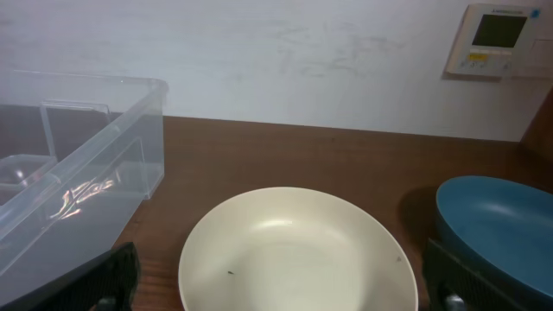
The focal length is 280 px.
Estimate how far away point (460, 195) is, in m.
0.39
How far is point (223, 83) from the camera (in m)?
0.59
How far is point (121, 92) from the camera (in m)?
0.41
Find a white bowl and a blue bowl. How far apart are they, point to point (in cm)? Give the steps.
White bowl: pixel (289, 251), depth ≈ 30.8 cm
Blue bowl: pixel (494, 211), depth ≈ 39.0 cm
Gap across the image ≈ 29.5 cm
Depth gap = 39.0 - 30.8 = 8.2 cm
Straight-line distance = sqrt(gap across the image^2 + depth gap^2) = sqrt(29.5^2 + 8.2^2) = 30.6 cm
